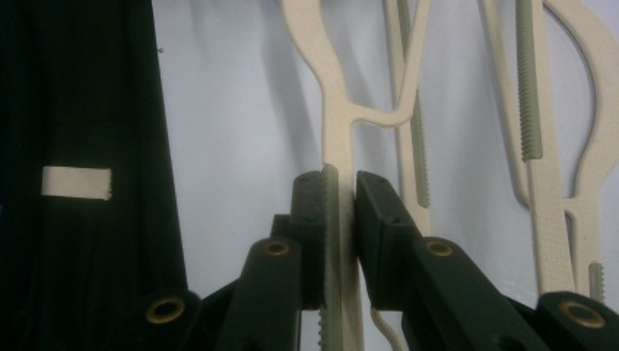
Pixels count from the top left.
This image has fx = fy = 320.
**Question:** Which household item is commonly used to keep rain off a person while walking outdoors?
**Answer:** An umbrella

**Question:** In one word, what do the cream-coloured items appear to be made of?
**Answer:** Plastic

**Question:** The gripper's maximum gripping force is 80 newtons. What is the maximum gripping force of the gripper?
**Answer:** 80 newtons

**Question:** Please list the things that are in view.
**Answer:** Several cream-coloured items with ridged grey-green strips, a dark gripper, a pale surface and a black area bearing a small beige patch are in view.

**Question:** Estimate the distance from the camera to the point seen at (76,182).
**Answer:** Approximately 20.2 centimeters.

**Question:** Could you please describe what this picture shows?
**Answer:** The picture shows a dark two-fingered gripper positioned around one of several cream-coloured items on a pale surface, beside a black area.

